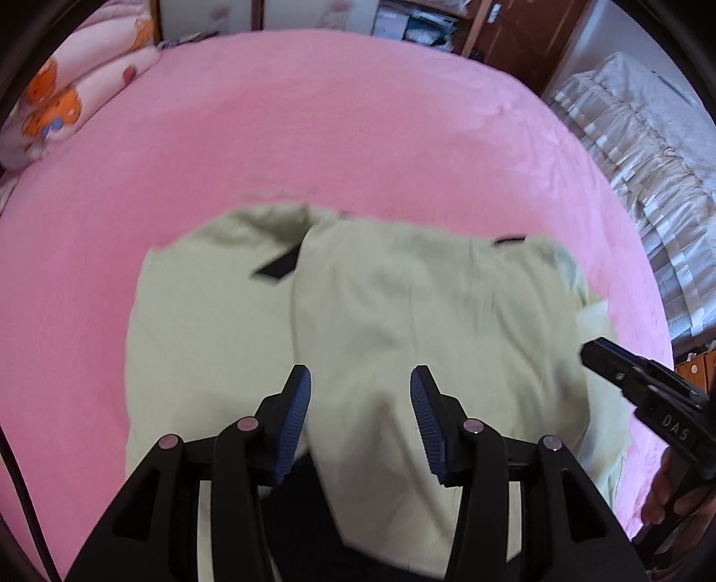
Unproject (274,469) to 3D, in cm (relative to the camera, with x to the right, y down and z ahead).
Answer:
(-2.3, 4.6, 6.4)

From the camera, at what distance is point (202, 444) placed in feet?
0.224

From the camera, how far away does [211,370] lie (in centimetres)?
16.1

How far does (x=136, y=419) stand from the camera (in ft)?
0.443

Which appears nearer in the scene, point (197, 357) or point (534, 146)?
point (197, 357)

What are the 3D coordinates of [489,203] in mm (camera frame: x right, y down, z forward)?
(160, -120, 286)

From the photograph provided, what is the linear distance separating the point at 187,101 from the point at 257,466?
0.602m

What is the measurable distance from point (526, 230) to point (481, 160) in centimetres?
13.5

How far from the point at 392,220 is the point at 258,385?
0.186m

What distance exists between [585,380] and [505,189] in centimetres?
25.9

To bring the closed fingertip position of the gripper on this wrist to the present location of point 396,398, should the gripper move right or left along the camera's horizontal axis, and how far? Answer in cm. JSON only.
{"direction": "right", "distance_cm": 2.5}

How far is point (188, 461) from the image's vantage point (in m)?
0.060

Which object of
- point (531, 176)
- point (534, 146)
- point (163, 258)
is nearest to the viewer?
point (163, 258)

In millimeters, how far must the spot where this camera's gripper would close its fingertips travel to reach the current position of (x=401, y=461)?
67

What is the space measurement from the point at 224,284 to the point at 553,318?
11.23 inches

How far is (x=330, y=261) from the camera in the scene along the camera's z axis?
0.194m

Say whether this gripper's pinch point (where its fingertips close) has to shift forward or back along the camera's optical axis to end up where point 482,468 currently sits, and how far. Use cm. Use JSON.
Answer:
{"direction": "back", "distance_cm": 7.4}

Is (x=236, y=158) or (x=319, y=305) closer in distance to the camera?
(x=319, y=305)

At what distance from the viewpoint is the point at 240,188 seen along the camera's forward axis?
0.823ft

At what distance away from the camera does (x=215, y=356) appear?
166 mm

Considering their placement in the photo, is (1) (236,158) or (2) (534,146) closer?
(1) (236,158)

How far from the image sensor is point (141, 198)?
23.4 centimetres

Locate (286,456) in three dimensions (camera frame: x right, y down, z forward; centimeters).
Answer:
(-2.2, 4.8, 7.5)

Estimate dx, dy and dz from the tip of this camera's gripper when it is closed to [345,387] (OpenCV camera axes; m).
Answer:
(-0.006, 0.017, 0.031)

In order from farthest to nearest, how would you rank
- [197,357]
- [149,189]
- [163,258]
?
[149,189]
[163,258]
[197,357]

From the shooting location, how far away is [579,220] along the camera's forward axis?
318 millimetres

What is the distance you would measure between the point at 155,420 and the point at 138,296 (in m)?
0.104
